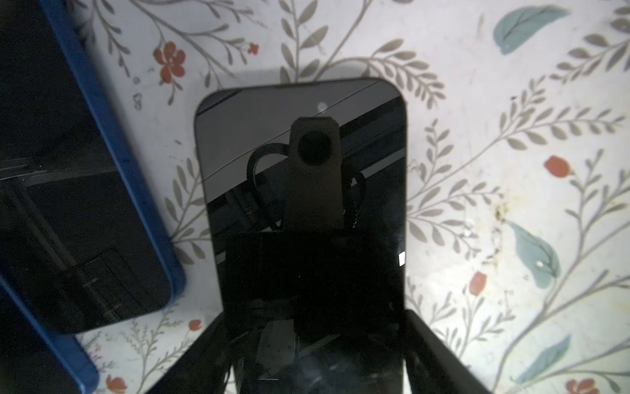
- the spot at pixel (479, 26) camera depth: 7.5 centimetres.
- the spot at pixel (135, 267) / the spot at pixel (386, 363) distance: 10.9 centimetres.
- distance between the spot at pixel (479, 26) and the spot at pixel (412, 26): 2.2 centimetres.
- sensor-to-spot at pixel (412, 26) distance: 7.6 centimetres.
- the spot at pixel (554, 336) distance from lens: 9.3 centimetres.
